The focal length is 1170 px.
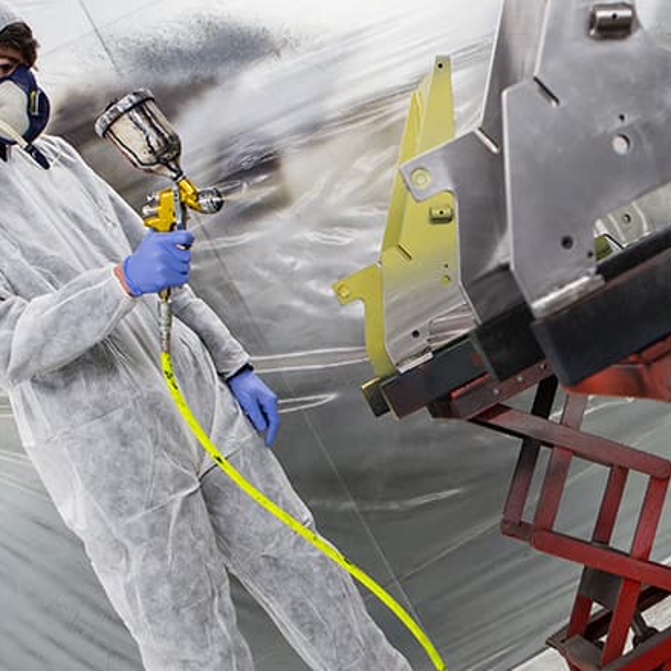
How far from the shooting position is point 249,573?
2408 millimetres

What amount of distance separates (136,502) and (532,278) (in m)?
1.22

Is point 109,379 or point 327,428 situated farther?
point 327,428

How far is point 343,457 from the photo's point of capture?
289cm

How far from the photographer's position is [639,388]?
3.96 ft

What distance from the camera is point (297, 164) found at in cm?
287

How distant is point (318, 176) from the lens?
9.43 feet

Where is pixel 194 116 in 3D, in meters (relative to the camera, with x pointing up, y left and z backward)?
(0.52, 0.33, -2.82)

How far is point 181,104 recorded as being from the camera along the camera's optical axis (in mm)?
2823

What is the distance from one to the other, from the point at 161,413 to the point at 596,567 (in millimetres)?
883

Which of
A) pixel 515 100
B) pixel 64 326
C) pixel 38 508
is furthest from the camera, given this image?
pixel 38 508

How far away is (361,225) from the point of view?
2890 millimetres

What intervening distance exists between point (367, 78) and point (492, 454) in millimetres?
990

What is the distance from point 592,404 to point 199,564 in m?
1.21

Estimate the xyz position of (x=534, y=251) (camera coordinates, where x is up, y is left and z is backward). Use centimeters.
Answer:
(9, -21, -123)

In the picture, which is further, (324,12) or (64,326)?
(324,12)

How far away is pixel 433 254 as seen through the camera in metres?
2.09

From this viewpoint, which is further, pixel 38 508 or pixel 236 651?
pixel 38 508

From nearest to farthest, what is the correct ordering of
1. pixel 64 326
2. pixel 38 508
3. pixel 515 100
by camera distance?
1. pixel 515 100
2. pixel 64 326
3. pixel 38 508

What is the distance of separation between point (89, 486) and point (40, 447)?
0.13 m

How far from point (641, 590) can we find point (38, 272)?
4.22 ft

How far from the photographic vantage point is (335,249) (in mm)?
2881

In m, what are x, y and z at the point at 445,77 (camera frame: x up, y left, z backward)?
(0.46, -0.20, -2.11)
